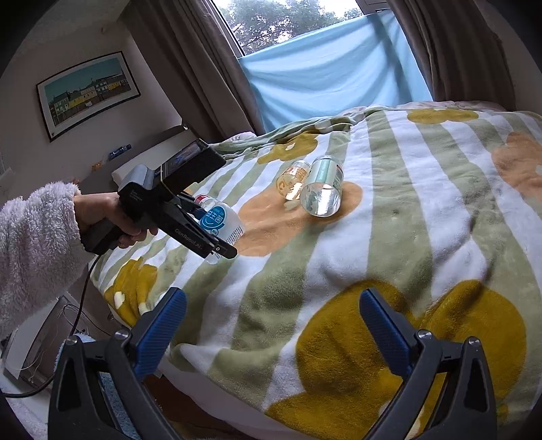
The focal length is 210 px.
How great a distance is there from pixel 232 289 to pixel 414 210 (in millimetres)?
267

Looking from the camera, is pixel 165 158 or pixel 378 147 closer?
pixel 378 147

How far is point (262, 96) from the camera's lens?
118.4 centimetres

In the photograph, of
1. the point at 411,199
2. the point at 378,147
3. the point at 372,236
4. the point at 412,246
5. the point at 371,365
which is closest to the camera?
the point at 371,365

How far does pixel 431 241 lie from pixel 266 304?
0.199 m

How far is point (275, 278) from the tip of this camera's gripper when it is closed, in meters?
0.118

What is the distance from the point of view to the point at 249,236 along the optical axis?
14.86 inches

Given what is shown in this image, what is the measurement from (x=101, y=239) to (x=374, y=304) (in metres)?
0.291

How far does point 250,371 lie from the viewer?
0.173m

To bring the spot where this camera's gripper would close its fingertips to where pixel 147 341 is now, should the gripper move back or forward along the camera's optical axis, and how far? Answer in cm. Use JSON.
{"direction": "back", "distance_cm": 6.1}

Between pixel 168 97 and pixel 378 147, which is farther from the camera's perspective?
pixel 168 97

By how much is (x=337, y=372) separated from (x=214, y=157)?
237mm

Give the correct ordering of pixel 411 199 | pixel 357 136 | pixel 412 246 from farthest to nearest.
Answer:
pixel 357 136, pixel 411 199, pixel 412 246

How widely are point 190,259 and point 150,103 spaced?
1.458 metres

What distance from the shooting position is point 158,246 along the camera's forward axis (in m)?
0.521

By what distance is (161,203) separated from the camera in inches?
7.66

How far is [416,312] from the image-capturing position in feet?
0.468

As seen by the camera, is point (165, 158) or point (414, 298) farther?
point (165, 158)

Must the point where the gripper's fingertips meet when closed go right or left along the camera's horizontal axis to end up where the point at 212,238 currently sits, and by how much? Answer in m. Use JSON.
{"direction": "left", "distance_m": 0.070}

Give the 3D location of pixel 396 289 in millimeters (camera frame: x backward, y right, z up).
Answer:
(-162, 115, -53)

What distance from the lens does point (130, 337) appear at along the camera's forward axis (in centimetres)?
6.4

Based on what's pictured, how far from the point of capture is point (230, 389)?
0.171 metres

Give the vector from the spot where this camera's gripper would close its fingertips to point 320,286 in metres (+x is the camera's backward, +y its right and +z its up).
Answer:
(-0.088, 0.052, -0.024)

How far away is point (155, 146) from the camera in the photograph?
1.093m

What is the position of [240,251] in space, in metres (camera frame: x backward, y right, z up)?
(-0.353, -0.053, -0.034)

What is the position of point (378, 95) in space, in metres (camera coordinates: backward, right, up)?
(-0.891, 0.612, 0.782)

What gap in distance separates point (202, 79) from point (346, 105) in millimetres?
903
